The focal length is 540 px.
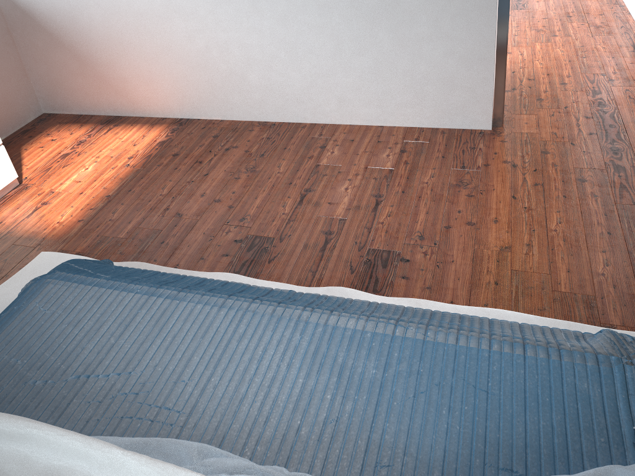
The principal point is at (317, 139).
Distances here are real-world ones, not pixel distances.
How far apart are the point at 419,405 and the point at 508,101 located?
2.22 metres

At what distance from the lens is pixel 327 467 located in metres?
1.13

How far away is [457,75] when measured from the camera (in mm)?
2754

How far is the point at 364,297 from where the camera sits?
1.90 meters

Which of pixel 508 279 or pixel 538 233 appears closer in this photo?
pixel 508 279

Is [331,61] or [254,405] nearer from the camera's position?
[254,405]

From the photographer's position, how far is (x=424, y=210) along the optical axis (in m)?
2.33

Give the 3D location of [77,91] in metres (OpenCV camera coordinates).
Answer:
(-1.59, -0.32, 3.59)

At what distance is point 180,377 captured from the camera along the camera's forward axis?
4.50ft

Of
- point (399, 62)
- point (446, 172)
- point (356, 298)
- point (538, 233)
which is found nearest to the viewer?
point (356, 298)

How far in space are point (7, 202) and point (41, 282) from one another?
1252 mm

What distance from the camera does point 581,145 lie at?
262cm

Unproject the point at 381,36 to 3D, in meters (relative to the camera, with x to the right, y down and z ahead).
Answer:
(0.33, -0.53, 2.77)

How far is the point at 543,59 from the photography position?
356 cm

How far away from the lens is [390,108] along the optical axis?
9.71 ft

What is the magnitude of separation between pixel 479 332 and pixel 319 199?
118cm

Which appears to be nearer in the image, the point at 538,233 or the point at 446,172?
the point at 538,233

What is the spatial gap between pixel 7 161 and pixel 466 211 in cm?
232

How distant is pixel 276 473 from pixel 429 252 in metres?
1.16

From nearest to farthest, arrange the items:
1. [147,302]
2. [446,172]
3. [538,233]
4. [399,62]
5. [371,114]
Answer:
[147,302], [538,233], [446,172], [399,62], [371,114]

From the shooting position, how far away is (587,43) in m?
3.70

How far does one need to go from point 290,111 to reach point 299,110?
0.06 m

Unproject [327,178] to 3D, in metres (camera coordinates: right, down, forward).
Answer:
(0.05, 0.19, 2.64)
